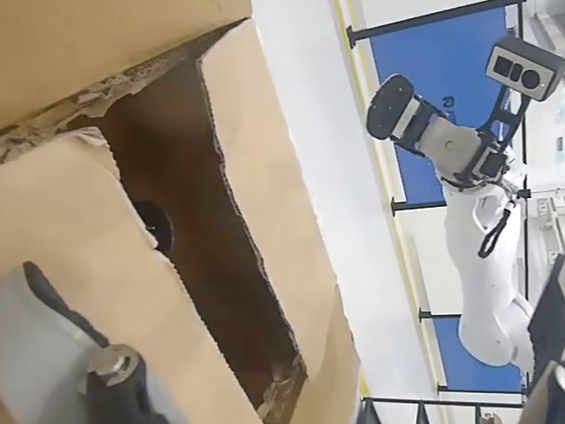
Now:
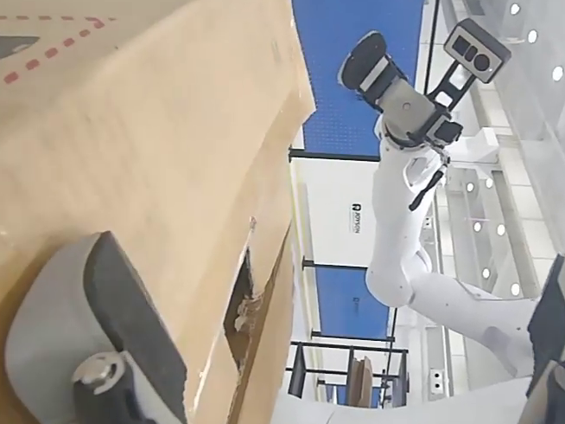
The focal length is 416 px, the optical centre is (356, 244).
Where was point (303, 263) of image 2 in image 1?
[420, 315]
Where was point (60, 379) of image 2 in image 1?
moved
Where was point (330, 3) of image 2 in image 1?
[413, 60]
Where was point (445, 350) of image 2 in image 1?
out of view
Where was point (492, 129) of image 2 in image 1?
out of view
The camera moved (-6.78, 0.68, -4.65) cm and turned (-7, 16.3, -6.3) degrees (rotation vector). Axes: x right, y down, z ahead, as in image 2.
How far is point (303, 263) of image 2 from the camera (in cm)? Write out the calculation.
In image 1: (420, 315)
Lens distortion: small
Without the rotation = (420, 315) rotated by (7, -16.3, 6.3) degrees = (296, 263)
Disparity in x = 296 - 303 = -7 px, too small to triangulate
Estimated depth ~ 436.3 cm
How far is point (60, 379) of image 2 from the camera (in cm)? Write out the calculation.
In image 1: it moved, so can't triangulate
Estimated depth ~ 7.7 cm
